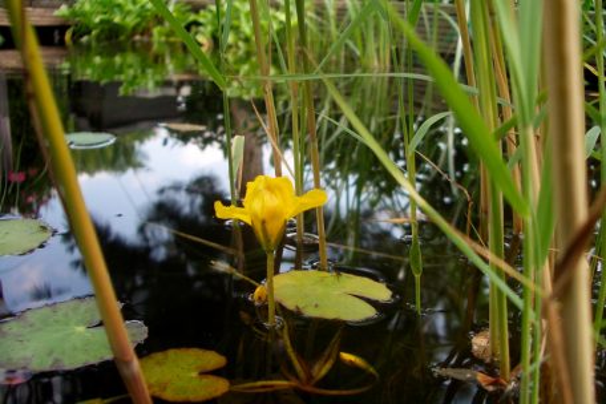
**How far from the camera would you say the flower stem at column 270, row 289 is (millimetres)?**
~429 mm

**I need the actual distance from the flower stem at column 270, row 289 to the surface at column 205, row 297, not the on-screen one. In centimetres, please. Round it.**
~6 cm

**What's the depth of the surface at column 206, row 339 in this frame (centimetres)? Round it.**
~43 cm

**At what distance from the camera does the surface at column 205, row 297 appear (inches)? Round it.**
~19 in

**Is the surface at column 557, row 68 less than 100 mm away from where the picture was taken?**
no

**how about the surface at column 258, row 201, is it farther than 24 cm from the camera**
yes

